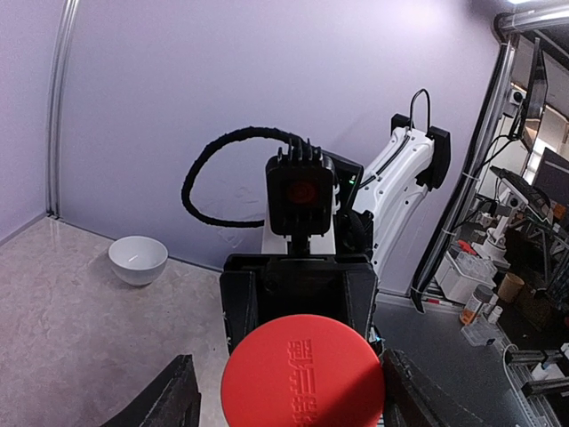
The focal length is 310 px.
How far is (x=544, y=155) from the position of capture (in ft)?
9.898

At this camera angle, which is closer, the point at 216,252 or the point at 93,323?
the point at 93,323

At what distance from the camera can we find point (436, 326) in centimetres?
67.9

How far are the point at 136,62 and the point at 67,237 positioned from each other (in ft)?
1.423

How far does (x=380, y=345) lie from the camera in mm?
576

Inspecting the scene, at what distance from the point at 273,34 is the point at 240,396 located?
2.100 feet

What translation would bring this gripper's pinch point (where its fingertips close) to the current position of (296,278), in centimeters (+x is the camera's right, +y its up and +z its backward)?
(0.5, 1.1, -9.8)

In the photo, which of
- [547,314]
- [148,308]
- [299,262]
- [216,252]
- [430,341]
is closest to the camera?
[299,262]

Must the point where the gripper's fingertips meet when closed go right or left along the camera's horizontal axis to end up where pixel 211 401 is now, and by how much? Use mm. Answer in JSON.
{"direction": "left", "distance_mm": 108}

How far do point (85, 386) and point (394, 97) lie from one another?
2.479 ft

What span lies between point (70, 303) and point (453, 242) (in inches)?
41.45

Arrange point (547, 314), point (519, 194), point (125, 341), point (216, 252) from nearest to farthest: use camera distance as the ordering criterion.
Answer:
point (125, 341) < point (519, 194) < point (216, 252) < point (547, 314)

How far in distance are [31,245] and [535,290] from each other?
3.758 metres

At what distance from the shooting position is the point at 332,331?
0.091 m

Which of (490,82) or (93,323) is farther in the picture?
(490,82)

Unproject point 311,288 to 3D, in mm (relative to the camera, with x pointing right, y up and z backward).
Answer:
(16, -47, -194)

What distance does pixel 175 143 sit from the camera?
2.175 ft

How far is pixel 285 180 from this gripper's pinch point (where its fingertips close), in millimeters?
95

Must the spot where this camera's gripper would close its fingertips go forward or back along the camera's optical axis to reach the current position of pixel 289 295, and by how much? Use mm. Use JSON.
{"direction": "forward", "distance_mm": 101}

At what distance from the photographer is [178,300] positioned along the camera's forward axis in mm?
565

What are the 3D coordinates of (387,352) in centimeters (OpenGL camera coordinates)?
(3.2, -4.4, -9.0)

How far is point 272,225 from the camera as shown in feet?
0.590

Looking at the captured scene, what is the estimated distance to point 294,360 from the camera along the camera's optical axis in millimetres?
86

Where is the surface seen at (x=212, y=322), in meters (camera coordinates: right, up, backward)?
(-0.134, -0.197, -0.538)

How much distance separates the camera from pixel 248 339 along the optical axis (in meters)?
0.091

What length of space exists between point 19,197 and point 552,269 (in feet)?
14.252

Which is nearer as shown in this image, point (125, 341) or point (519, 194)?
point (125, 341)
